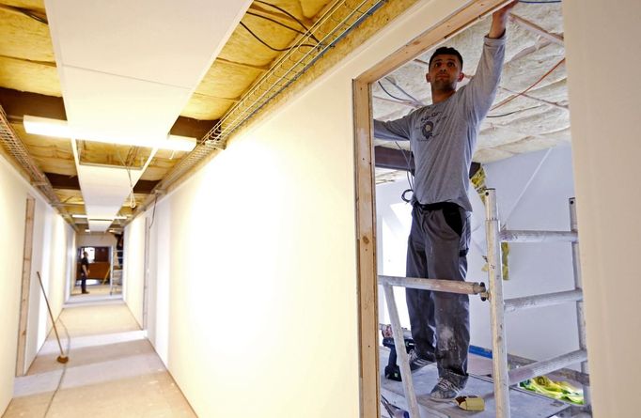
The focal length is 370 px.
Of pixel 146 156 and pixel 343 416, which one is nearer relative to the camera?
pixel 343 416

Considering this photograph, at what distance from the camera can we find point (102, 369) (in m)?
4.66

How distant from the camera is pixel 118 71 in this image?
5.29 feet

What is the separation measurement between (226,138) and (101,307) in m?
8.95

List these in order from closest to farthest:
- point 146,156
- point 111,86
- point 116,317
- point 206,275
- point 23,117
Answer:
point 111,86 → point 23,117 → point 206,275 → point 146,156 → point 116,317

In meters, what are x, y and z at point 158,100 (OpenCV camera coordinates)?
(-0.84, -0.56, 1.91)

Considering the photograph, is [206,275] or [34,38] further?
[206,275]

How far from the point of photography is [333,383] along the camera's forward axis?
4.76 ft

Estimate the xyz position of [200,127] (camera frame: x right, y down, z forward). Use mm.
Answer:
(-1008, -688, 3094)

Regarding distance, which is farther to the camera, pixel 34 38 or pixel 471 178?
pixel 471 178

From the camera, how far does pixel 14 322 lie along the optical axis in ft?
12.8

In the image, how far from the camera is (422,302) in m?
1.92

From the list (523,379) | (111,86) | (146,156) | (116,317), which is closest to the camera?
(523,379)

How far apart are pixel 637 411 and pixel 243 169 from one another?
2.22 meters

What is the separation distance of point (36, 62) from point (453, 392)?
277cm

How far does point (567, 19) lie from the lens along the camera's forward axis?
0.76 metres

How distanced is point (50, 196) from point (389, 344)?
5681 millimetres

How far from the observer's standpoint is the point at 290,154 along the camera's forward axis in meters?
1.87

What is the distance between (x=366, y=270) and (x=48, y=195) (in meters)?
5.96

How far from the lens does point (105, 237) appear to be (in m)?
16.6

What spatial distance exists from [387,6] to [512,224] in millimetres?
3738

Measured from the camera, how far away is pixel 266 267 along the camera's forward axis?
2068 millimetres

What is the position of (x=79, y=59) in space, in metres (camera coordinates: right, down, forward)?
(-0.98, -0.61, 1.49)
